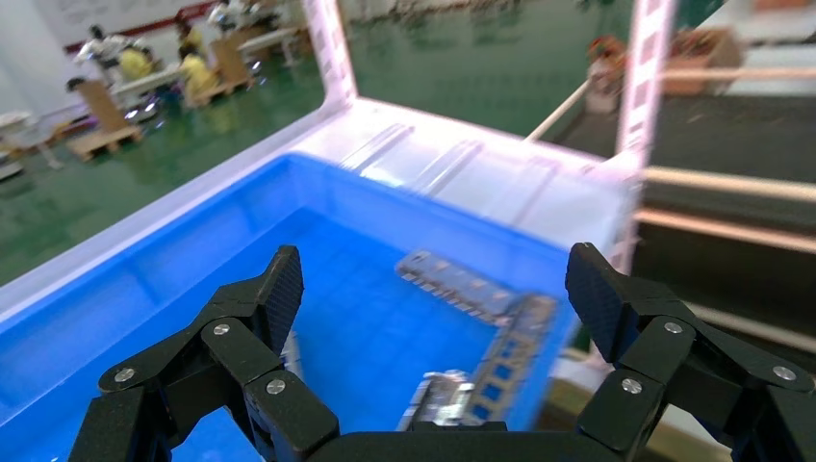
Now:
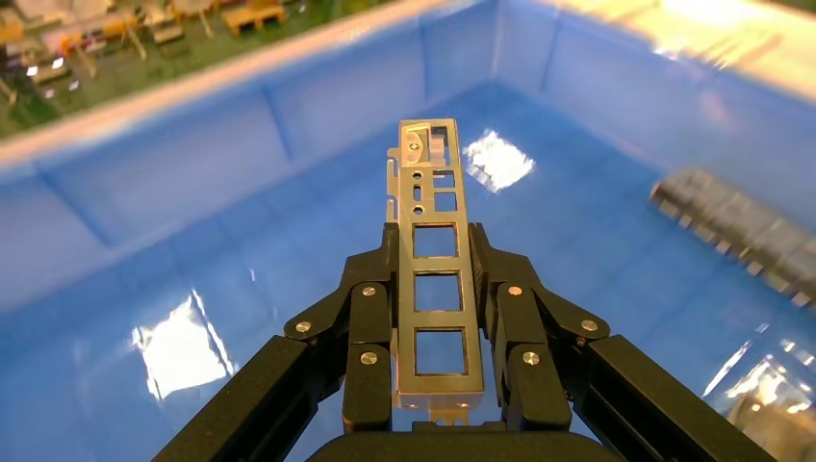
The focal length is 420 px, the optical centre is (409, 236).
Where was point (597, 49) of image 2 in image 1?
[351, 188]
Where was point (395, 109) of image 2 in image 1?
[231, 246]
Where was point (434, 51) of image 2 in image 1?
[251, 203]
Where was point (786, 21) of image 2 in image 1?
[482, 136]
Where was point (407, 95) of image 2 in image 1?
[238, 235]
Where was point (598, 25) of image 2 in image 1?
[346, 175]
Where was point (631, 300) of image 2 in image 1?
[388, 338]
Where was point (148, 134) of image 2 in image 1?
[43, 310]
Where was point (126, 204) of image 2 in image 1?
[27, 364]
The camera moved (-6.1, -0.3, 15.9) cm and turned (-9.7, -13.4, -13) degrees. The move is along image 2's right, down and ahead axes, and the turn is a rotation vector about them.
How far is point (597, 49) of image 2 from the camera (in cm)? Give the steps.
Match in image 1: (351, 188)
Lens distortion: small
Corrected for the turn = (351, 188) rotated by (9.7, 13.4, 13) degrees = (470, 113)
Parallax in x = 470 - 597 = -127 px
Pixels from centre = 470 - 409 = 61 px
Depth = (focal length · move right - pixels from centre · move ahead) / parallax = (420 · (-6.1) - 61 · 15.9) / (-127) = (-2562 - 969.9) / (-127) = -3531.9 / (-127) = 27.8 cm
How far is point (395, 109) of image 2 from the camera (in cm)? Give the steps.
Match in image 1: (231, 246)
Lens distortion: small
Corrected for the turn = (231, 246) rotated by (9.7, 13.4, 13) degrees = (346, 149)
Parallax in x = 346 - 395 = -49 px
Pixels from centre = 346 - 409 = -63 px
Depth = (focal length · move right - pixels from centre · move ahead) / parallax = (420 · (-6.1) - (-63) · 15.9) / (-49) = (-2562 - (-1001.7)) / (-49) = -1560.3 / (-49) = 31.8 cm
